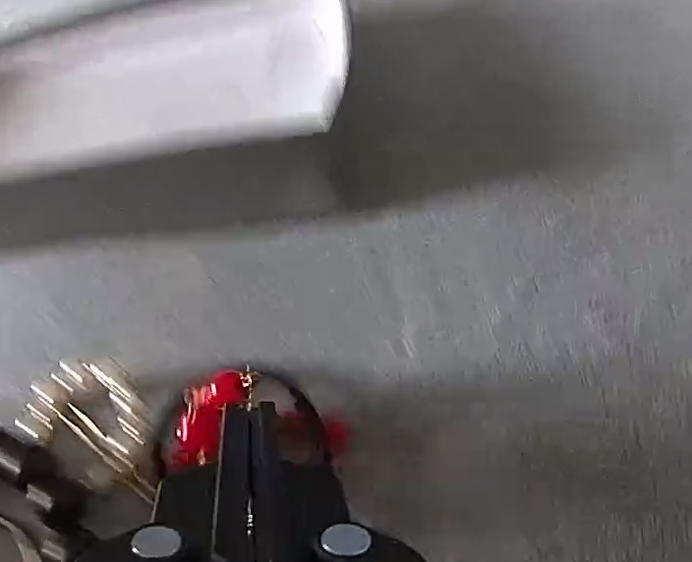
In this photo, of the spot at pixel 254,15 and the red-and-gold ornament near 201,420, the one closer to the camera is the red-and-gold ornament near 201,420.
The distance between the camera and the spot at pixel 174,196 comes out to 19 centimetres.
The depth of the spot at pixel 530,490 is 13 centimetres.
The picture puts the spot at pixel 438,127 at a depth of 23 centimetres.
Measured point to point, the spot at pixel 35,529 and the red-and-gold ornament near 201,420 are 6 centimetres apart.
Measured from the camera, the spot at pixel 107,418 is 16 centimetres away.
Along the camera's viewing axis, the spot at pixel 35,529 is 13 centimetres out.
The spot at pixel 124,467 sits 14 centimetres from the camera.
